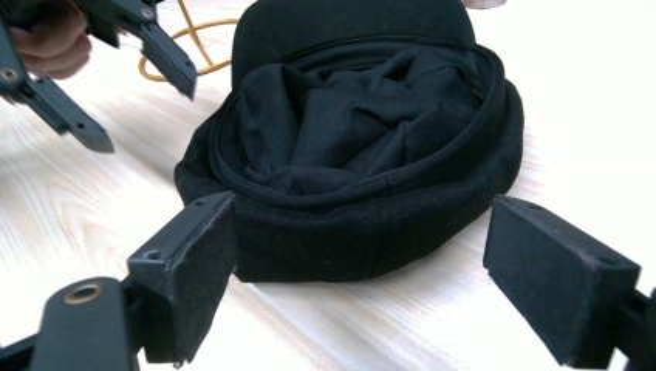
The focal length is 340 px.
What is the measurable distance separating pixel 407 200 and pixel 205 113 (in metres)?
0.245

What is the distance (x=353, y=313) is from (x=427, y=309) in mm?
36

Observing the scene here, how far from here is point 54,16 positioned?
0.203 meters

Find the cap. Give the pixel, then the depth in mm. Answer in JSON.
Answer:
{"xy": [364, 155], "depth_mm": 177}

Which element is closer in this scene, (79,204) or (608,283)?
(608,283)

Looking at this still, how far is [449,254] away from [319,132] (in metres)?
0.096

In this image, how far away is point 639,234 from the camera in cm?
17.0

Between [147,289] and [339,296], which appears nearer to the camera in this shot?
[147,289]

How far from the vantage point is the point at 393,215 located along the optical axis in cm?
14.9

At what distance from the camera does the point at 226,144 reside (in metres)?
0.213

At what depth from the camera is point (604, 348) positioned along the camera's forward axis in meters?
0.067

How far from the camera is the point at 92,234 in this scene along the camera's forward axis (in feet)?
0.790

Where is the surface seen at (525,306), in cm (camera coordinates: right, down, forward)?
(4.9, 3.0, 8.2)

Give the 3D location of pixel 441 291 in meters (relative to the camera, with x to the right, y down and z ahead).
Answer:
(0.057, 0.053, 0.168)

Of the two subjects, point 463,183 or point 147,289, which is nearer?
point 147,289

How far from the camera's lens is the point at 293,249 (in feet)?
0.526

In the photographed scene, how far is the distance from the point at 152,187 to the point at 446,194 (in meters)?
0.220

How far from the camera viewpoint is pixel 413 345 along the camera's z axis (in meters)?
0.154
